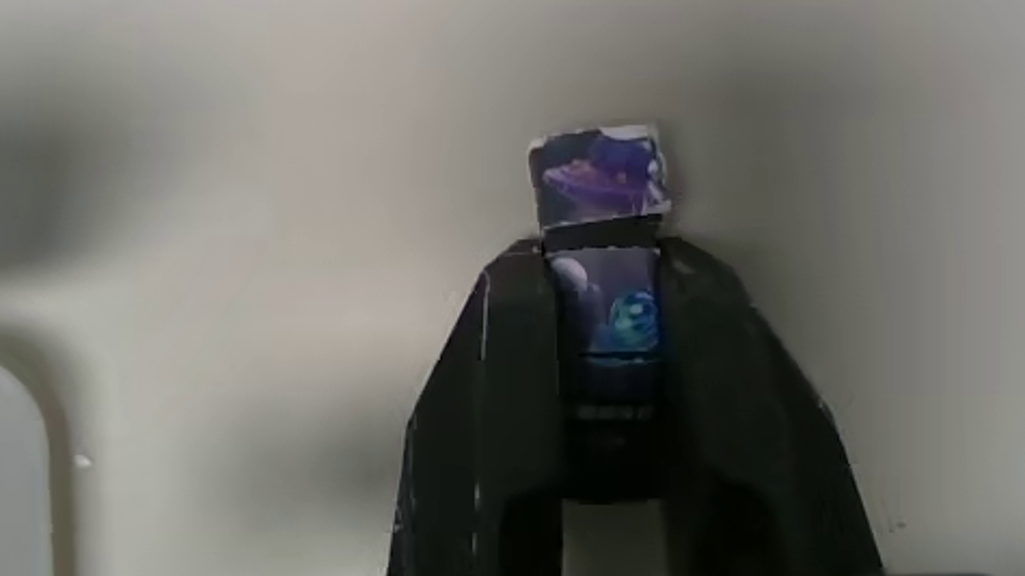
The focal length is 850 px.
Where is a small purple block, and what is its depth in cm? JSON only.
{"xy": [600, 182], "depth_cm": 10.7}
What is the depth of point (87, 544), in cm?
10.7
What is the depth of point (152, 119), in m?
0.12
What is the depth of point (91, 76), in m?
0.12
